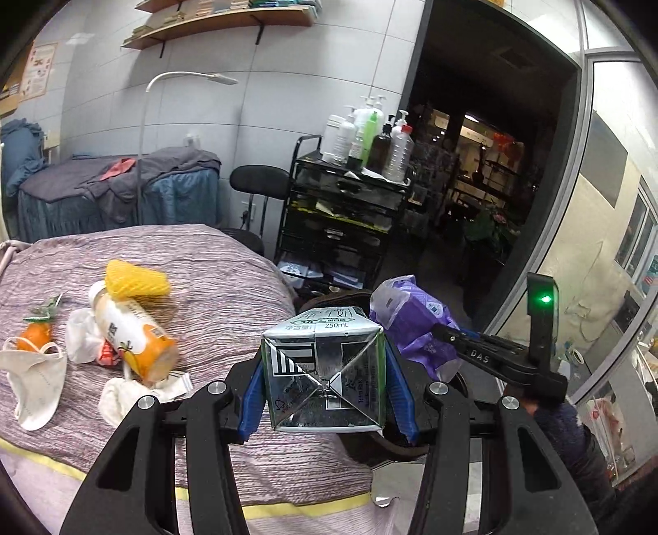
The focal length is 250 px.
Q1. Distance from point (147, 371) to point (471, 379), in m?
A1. 1.434

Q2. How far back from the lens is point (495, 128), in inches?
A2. 119.3

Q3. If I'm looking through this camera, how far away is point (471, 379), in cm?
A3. 114.7

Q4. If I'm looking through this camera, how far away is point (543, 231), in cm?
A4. 101.5

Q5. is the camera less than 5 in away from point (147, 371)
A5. no

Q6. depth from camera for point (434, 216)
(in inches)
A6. 109.9

